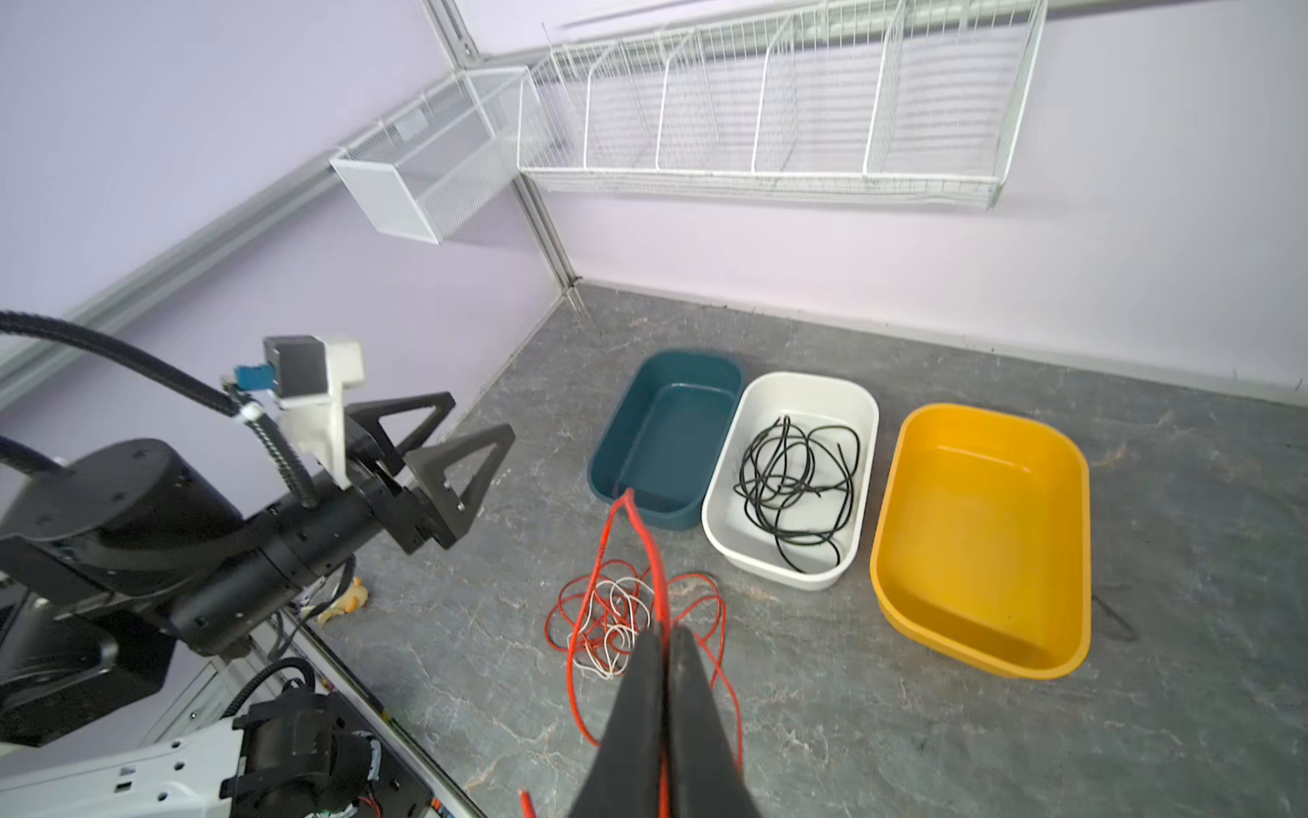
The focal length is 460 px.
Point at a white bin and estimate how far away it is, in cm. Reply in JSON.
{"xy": [819, 401], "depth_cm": 60.4}
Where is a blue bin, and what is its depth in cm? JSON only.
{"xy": [665, 435], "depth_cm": 67.1}
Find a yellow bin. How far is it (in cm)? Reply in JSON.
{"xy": [983, 526], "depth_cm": 48.9}
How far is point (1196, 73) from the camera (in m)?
0.39
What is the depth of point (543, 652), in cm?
53.1
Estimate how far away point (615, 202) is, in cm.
82.5
